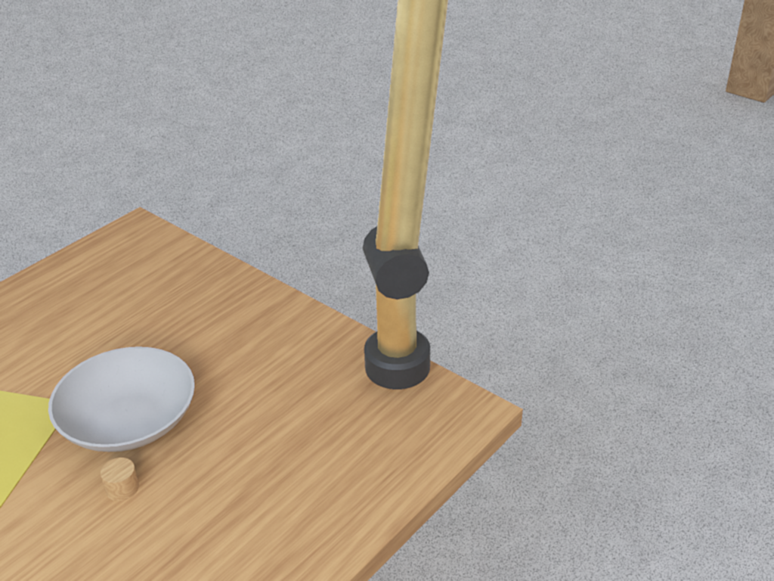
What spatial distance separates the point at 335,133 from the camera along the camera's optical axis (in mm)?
2818

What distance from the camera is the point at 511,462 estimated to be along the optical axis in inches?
70.50

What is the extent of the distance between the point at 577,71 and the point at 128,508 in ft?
8.404

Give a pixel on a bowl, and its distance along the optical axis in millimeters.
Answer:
(122, 399), 981 millimeters

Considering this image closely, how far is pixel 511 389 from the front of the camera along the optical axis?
194.5cm

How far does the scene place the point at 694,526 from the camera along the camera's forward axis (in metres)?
1.665

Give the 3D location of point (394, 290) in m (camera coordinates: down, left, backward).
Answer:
(0.000, -0.007, -0.910)

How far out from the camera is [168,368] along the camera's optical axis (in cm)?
98.9

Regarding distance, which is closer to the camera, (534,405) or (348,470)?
(348,470)

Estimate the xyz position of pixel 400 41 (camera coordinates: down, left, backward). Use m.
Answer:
(-0.202, -0.011, -0.782)

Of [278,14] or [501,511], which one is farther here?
[278,14]

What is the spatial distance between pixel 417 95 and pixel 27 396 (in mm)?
516

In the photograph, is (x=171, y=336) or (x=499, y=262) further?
(x=499, y=262)

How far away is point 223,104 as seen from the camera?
9.798 ft

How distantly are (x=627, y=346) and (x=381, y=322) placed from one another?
120.6cm

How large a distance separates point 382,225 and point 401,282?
5.8 centimetres

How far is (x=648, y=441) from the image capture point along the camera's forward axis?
1825 mm

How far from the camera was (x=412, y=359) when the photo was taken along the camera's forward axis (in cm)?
97.1
